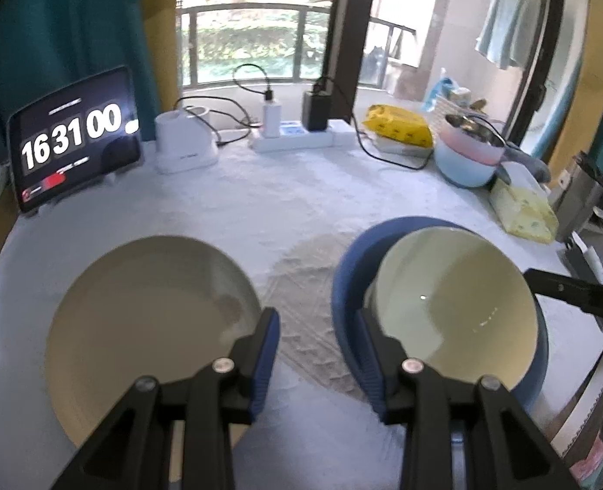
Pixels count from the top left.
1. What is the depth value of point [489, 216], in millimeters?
343 mm
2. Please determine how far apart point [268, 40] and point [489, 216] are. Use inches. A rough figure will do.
73 in
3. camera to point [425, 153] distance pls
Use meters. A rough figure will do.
0.44 m
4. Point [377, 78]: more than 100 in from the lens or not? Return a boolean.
false
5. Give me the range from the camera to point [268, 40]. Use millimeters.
1451 mm
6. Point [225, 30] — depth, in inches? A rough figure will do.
52 in
